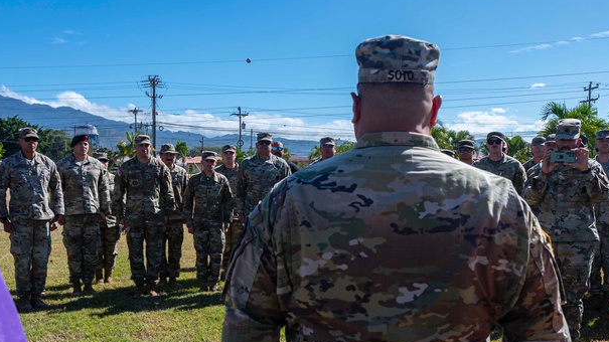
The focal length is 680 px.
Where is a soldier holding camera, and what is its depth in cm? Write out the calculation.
Position in the image: (569, 211)
Endpoints: (565, 121), (575, 338)
Size in pixels = √((575 - 565)² + (338 - 121)²) = 217 px
Real size ≈ 144.8 cm
Distance from the camera = focal length · real size / size in pixels = 680 · 144.8 / 217 = 453.8 cm
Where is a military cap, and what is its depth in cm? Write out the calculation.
Position in the image: (397, 60)
Endpoints: (355, 57), (438, 61)
Size in pixels = √((438 - 355)² + (61 - 57)²) = 83 px
Real size ≈ 20.0 cm
Distance from the camera = focal length · real size / size in pixels = 680 · 20.0 / 83 = 163.9 cm
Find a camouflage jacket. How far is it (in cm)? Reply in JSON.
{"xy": [392, 329], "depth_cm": 161.2}
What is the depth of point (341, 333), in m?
1.635
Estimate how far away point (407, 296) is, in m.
1.611
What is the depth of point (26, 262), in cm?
578.0
